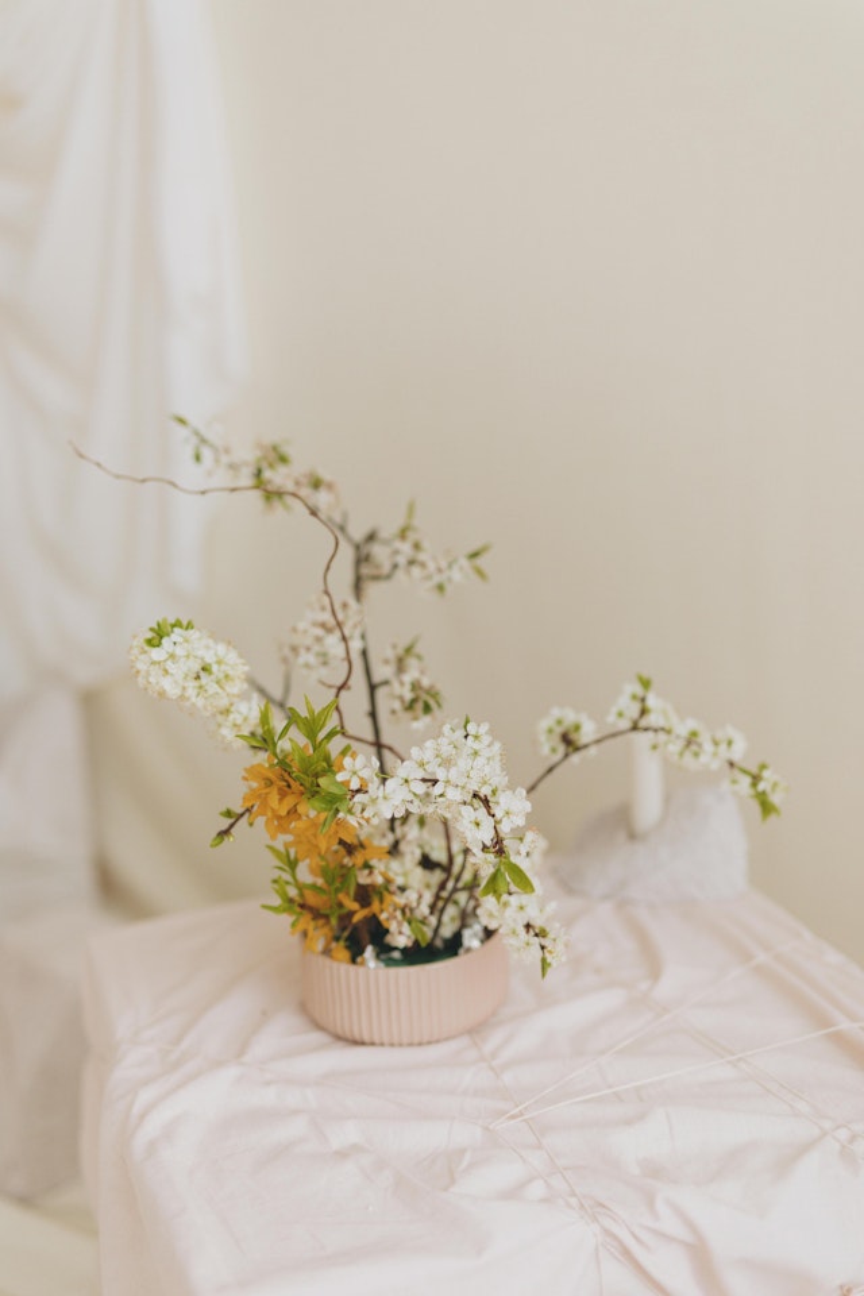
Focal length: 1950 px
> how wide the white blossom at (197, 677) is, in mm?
About 56mm, judging by the image.
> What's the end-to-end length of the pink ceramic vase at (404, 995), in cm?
Looks like 16.2cm.
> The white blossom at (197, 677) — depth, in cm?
143.7cm.
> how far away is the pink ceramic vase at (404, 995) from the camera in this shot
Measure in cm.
154.2cm, roughly.
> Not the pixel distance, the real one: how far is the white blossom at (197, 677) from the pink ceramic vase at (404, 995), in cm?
31.3cm or so.
